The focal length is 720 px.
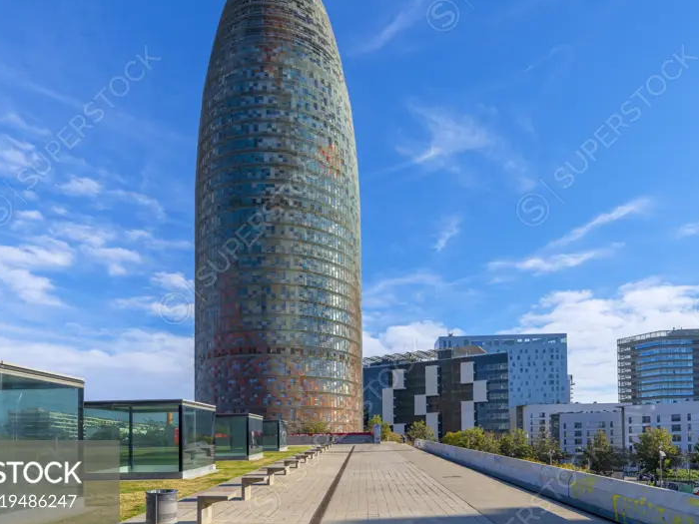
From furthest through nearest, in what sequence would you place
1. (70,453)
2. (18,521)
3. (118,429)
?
(118,429) > (70,453) > (18,521)

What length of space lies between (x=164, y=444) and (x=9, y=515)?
15912mm

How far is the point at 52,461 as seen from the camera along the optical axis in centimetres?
1864

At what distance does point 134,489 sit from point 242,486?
5929 mm

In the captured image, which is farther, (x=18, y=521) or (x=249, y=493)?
(x=249, y=493)

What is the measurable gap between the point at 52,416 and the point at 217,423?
28430mm

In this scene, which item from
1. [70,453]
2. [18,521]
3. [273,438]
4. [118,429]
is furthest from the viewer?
[273,438]

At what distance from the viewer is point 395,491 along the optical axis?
86.0 feet

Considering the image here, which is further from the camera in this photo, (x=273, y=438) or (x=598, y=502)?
(x=273, y=438)

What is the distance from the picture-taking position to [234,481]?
93.9ft

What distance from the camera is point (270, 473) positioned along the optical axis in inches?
1127

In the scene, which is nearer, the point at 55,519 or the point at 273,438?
the point at 55,519

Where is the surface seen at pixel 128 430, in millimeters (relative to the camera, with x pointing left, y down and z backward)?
(9845, 7510, -31713)

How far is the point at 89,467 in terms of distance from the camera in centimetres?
3003

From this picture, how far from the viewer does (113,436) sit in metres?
31.5

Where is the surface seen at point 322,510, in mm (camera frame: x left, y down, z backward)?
(793, 7114, -20492)

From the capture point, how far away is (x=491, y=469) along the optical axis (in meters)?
34.4

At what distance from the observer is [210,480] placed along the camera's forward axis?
31.0 m

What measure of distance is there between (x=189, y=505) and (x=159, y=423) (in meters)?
11.7

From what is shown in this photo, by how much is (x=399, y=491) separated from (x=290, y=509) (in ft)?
22.1

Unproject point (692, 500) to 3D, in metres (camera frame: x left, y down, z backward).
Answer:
(-6.82, 4.75, -14.38)

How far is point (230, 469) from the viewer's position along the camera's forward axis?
128ft

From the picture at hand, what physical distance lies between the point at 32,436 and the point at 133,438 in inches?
528
